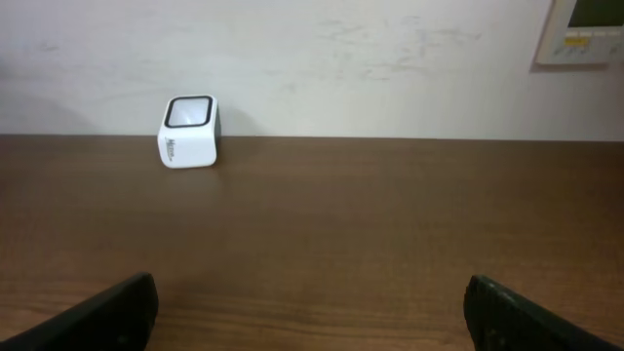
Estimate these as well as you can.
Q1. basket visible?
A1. no

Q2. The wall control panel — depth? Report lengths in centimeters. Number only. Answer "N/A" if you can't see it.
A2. 49

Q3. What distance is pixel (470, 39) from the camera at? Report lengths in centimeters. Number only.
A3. 52

